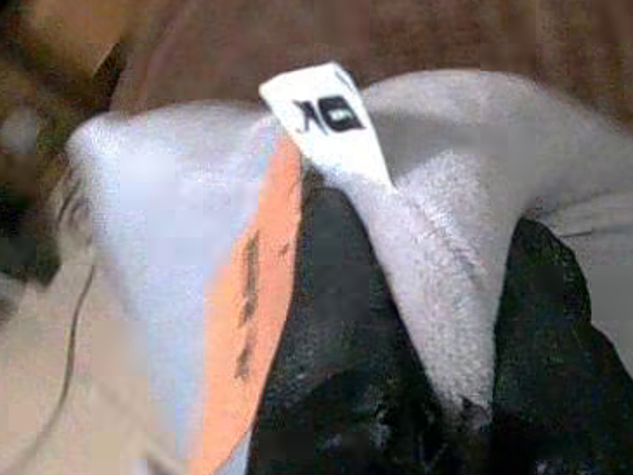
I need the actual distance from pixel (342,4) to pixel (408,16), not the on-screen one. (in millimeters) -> 56 millimetres.
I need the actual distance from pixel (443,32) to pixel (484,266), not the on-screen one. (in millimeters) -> 449 millimetres.
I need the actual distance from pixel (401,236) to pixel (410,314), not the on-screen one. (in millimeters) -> 8 millimetres.
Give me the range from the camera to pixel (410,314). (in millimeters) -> 63 millimetres.
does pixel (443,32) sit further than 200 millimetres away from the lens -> Yes.
